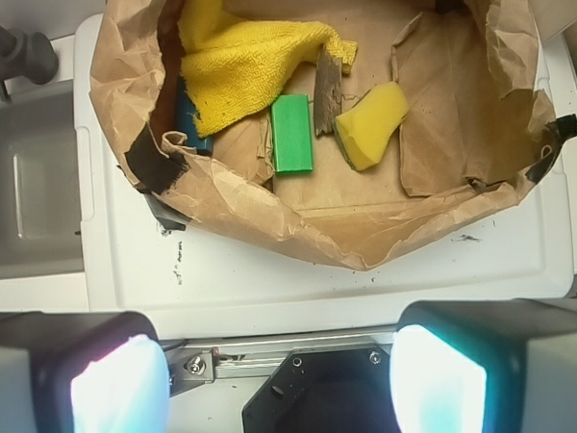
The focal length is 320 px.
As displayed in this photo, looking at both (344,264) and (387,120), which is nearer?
(344,264)

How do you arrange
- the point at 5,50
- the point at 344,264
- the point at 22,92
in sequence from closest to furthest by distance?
the point at 344,264, the point at 5,50, the point at 22,92

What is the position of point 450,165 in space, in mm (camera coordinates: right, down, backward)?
(130, -40, -258)

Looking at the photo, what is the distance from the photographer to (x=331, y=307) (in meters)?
0.258

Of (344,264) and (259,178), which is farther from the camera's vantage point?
(259,178)

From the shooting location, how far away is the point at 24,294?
0.277m

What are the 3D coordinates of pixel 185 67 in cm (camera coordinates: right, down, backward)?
(-7.5, -10.9, -22.5)

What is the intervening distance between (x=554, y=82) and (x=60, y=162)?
1.539 feet

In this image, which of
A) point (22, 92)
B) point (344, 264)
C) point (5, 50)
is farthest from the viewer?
point (22, 92)

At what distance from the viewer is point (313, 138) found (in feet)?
0.862

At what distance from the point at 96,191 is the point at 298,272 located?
0.615 ft

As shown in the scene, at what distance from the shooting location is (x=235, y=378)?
25.5 cm

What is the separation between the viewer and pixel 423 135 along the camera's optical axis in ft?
0.849

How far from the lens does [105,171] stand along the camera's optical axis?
0.860 ft

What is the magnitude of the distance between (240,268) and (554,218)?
0.856ft

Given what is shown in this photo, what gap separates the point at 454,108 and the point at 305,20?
0.143m

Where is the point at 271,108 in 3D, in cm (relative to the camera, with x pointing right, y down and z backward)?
(-1.3, -8.5, -24.8)

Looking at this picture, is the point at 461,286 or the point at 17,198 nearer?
the point at 461,286

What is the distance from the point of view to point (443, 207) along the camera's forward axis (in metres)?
0.239

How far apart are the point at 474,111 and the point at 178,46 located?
0.236 meters

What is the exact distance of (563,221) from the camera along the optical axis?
0.838 feet

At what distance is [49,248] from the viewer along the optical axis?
11.56 inches

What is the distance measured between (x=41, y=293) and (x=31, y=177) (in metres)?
0.122
